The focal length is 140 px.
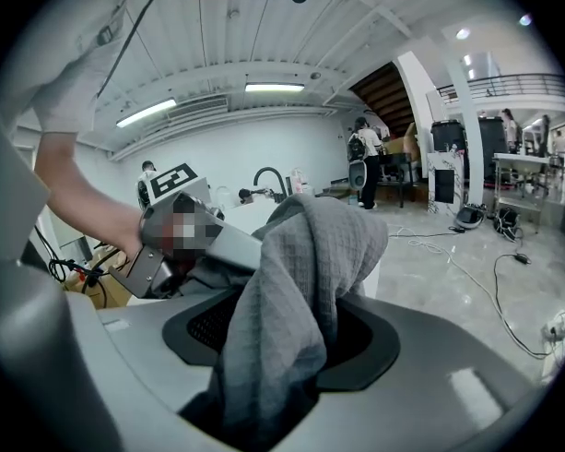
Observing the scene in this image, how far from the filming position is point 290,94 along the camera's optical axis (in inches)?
100.45

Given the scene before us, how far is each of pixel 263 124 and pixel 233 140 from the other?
88.0cm

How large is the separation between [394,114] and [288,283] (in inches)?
182.21

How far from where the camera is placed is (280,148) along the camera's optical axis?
10.978ft

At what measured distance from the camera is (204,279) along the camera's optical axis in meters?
0.10

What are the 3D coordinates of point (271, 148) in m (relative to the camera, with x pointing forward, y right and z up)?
(3.273, -0.283, 1.992)

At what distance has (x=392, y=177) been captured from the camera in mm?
2174

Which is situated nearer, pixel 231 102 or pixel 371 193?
pixel 371 193

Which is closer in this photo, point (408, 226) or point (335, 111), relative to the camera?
point (408, 226)

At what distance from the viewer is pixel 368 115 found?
3353mm

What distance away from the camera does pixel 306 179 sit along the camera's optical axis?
360.7 cm

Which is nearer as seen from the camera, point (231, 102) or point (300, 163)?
point (231, 102)

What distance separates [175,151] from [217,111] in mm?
1381

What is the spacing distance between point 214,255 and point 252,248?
30 mm

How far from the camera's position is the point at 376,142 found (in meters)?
1.68

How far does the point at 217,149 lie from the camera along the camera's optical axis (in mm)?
2885

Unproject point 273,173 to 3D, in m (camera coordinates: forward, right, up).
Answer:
(3.450, -0.237, 1.342)

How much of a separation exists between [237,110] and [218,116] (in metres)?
0.70

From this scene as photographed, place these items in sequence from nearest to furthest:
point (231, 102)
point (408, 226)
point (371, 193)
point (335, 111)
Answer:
point (408, 226) → point (371, 193) → point (231, 102) → point (335, 111)

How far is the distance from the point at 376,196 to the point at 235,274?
3142mm

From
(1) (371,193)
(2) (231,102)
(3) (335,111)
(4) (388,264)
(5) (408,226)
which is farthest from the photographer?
(3) (335,111)

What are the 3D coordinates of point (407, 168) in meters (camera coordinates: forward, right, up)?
(1.783, 2.126, 0.954)

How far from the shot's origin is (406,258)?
34.27 inches
